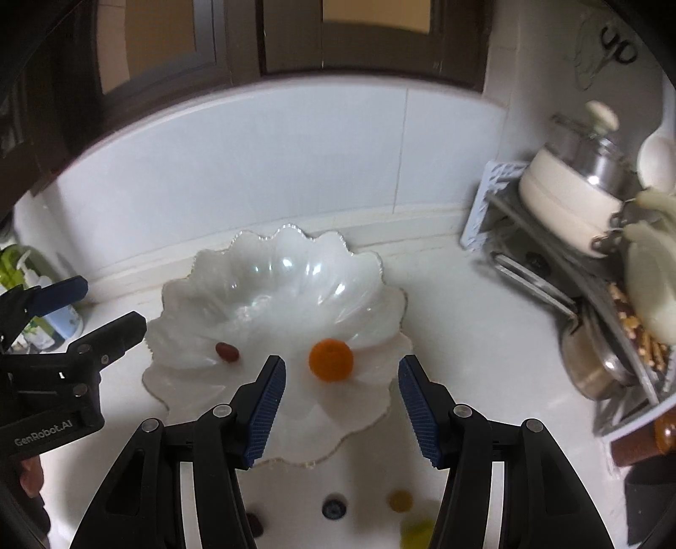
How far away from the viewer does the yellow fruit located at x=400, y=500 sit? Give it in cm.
around 18cm
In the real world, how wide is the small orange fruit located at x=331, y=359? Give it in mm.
around 45mm
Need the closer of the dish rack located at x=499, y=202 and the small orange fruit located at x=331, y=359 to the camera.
the small orange fruit
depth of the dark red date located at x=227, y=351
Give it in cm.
around 27cm
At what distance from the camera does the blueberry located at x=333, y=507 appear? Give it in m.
around 0.17m
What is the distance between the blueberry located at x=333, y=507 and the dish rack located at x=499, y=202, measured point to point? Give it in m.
around 0.40m
